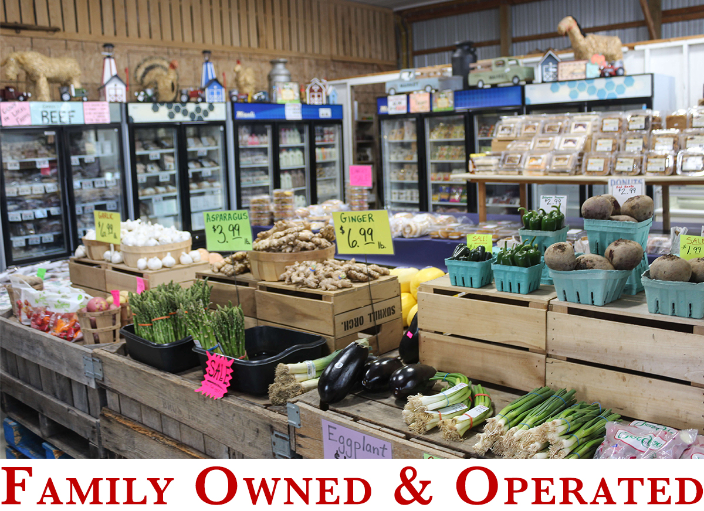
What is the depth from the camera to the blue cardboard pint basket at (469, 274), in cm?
222.3
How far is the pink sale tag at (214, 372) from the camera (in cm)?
233.6
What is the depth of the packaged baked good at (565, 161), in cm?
438.7
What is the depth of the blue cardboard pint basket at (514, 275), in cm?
211.3
